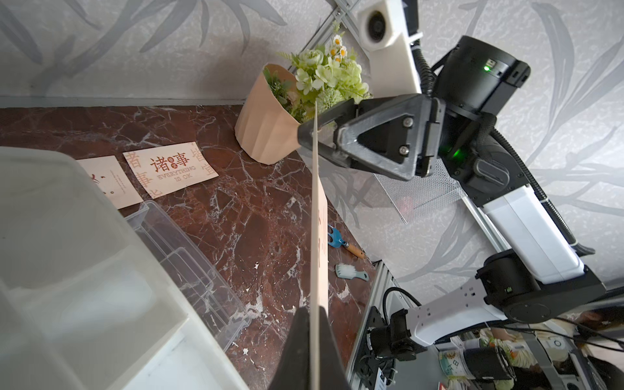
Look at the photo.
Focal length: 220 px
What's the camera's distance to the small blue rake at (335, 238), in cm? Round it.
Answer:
I'd estimate 71cm.
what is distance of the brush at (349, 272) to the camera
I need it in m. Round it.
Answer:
The depth is 0.67m.
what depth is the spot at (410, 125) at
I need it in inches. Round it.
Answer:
Its depth is about 7in.
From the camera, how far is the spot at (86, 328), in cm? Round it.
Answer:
13cm or so.
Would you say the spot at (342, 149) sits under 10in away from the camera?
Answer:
yep
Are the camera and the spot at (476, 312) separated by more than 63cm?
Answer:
nope
